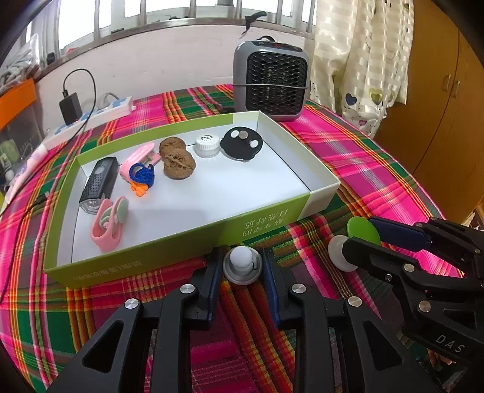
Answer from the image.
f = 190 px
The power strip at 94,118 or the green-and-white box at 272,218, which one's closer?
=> The green-and-white box
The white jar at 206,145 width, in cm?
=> About 2.6 centimeters
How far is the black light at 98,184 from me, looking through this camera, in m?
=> About 0.134 meters
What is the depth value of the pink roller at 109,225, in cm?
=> About 11.4 centimeters
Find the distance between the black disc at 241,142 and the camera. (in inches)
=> About 7.5 inches
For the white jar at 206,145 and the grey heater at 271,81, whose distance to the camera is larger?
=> The grey heater
